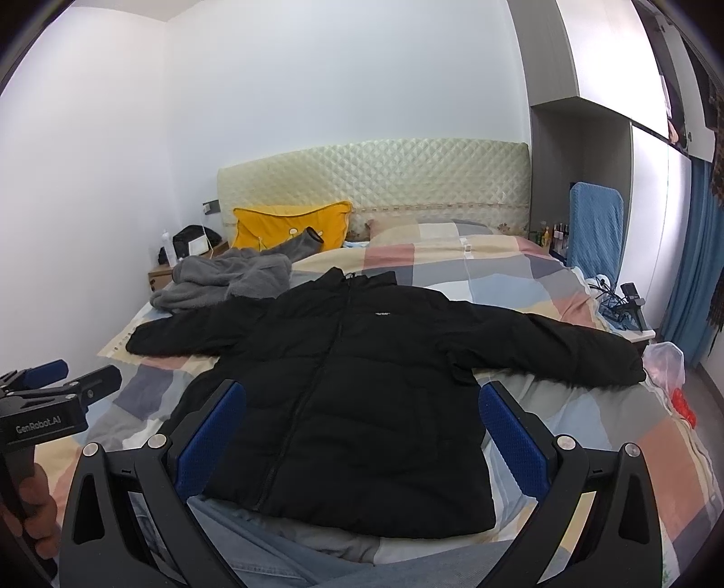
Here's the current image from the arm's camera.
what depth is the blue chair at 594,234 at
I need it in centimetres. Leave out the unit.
85.6
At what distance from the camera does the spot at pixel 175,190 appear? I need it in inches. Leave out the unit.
59.1
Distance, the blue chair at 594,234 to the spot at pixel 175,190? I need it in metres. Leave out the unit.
2.423
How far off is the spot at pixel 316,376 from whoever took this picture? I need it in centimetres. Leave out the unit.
47.2
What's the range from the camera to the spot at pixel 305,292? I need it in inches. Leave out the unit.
29.5
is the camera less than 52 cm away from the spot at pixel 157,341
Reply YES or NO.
NO.
